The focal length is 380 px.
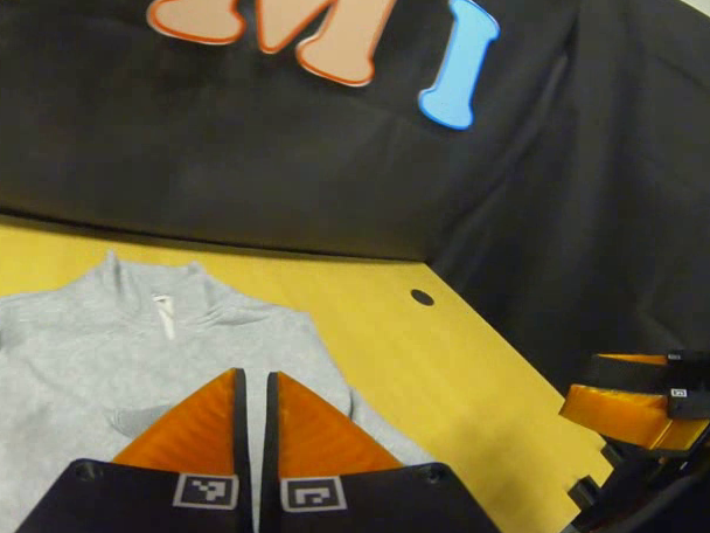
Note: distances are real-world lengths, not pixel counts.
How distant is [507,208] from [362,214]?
31.7 cm

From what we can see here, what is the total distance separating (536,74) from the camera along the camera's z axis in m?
0.58

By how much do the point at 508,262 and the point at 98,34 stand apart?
793 millimetres

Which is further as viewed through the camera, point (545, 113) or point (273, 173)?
point (545, 113)

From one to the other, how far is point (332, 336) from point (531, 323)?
1.513 feet

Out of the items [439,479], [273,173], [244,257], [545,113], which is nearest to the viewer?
[439,479]

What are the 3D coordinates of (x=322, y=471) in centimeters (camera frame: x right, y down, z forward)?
(-0.4, 6.2, 8.6)

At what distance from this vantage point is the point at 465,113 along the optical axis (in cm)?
56.7

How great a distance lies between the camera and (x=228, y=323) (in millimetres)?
387

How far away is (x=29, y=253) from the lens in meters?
0.32

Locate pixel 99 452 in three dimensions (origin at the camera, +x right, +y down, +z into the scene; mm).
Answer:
(-166, 163, 191)

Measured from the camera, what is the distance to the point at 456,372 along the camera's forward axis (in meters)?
0.53

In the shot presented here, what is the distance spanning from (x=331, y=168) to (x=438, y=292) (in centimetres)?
36.7

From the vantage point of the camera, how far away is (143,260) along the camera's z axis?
422 mm

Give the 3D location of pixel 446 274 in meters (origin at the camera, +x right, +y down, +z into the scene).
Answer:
(0.207, 0.023, 0.824)

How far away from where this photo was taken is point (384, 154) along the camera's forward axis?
551 millimetres

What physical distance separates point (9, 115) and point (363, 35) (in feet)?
1.48

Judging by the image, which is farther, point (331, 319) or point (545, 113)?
point (545, 113)

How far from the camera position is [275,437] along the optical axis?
0.10 metres

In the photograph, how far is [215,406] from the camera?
0.11m

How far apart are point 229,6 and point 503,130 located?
0.54m

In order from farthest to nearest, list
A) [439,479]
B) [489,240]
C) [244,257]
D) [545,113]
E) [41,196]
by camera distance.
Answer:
[489,240] > [545,113] > [244,257] > [41,196] > [439,479]

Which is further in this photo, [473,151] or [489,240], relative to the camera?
[489,240]
